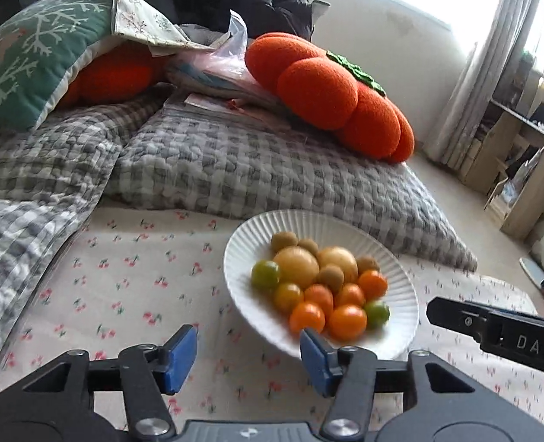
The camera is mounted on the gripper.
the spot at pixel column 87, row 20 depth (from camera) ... 36.9 cm
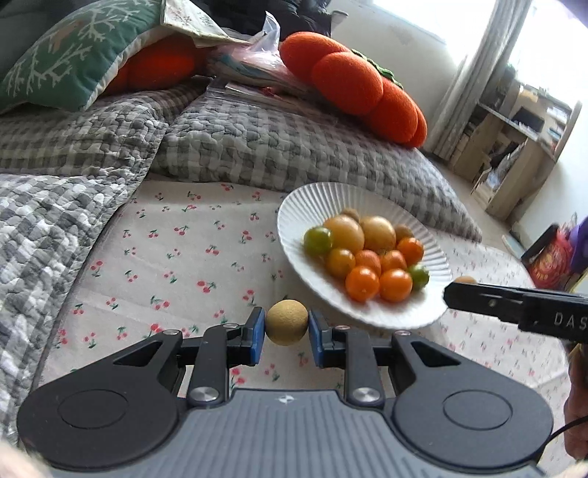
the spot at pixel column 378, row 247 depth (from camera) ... 29.4 cm
